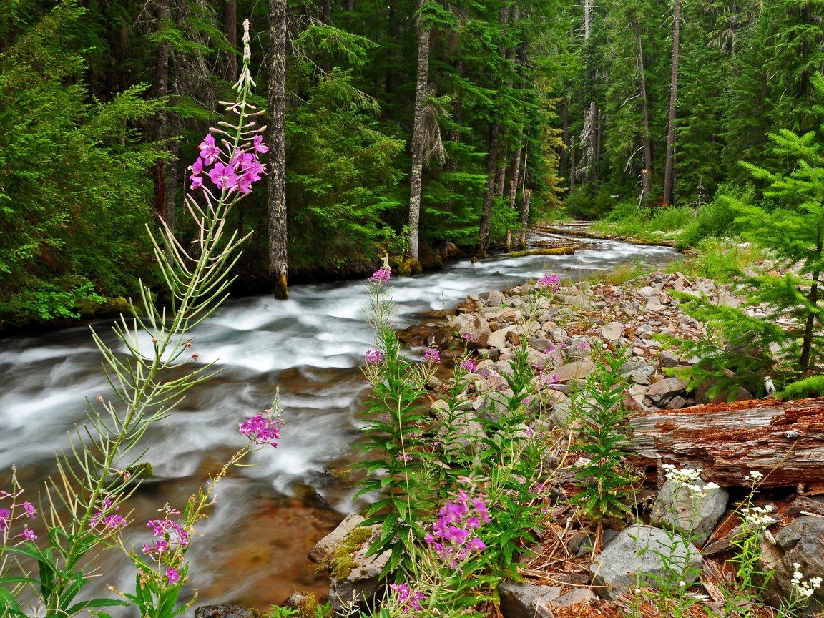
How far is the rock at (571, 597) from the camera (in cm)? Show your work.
Endpoints: (551, 602), (593, 592)
Physical size ~ 22.6 cm
Size in the image = sqrt((593 - 551)**2 + (602 - 592)**2) = 43 px
Focal length ~ 490 px
Distance = focal length * physical size / size in the image = 490 * 22.6 / 43 = 257.5 cm
